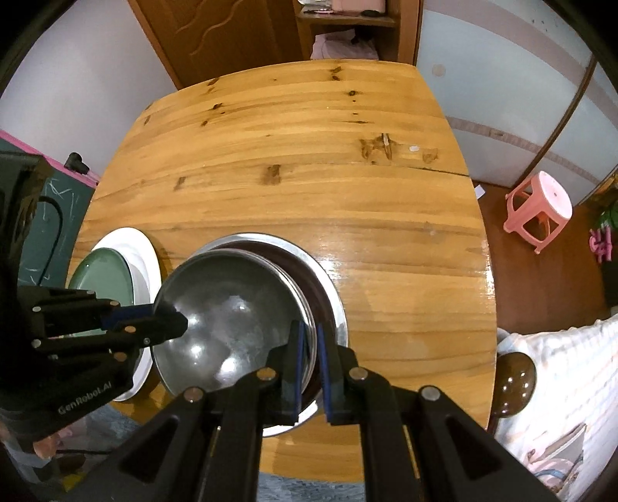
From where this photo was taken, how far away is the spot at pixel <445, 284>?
192 millimeters

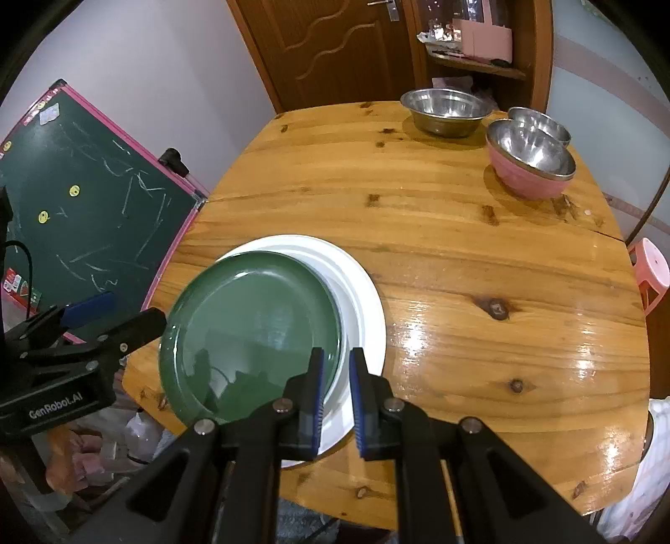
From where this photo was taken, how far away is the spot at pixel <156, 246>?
525 millimeters

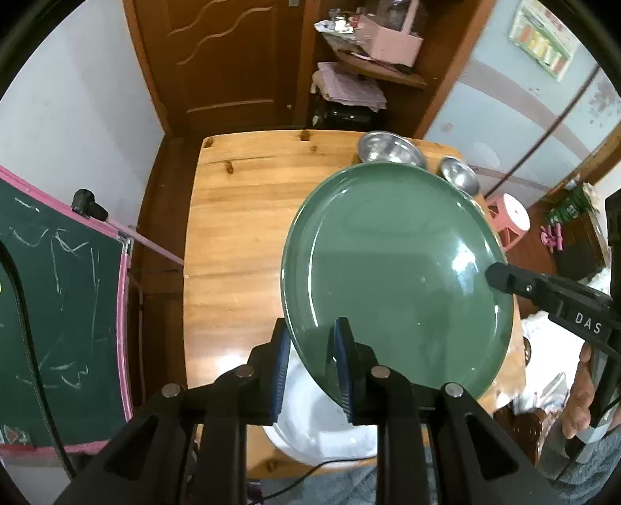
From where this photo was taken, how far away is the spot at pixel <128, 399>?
361 millimeters

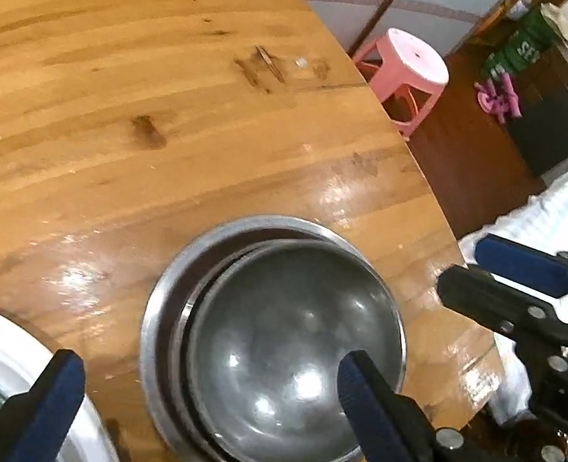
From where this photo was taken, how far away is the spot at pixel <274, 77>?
338 millimeters

